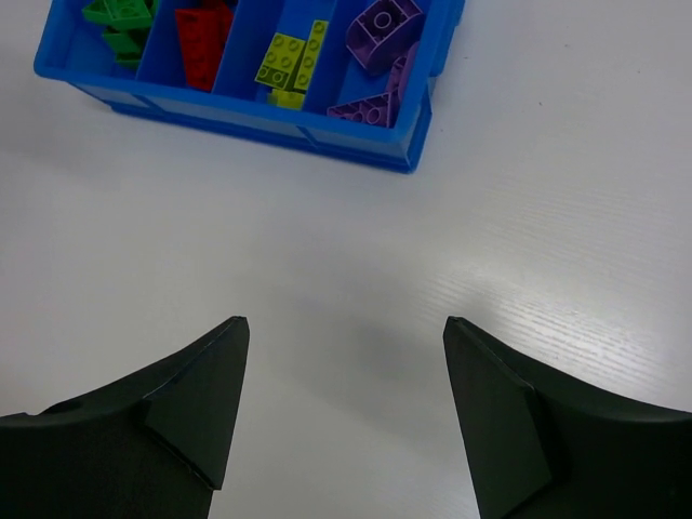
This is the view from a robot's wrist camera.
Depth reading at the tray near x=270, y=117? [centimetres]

30.3

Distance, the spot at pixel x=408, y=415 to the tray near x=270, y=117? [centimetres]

24.9

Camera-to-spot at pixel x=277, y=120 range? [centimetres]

30.1

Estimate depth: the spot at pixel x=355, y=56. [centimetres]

34.8

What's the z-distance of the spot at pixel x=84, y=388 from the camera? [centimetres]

42.2

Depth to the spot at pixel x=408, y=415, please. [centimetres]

33.7

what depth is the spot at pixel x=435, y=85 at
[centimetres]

35.5

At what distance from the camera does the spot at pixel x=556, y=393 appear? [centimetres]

7.9

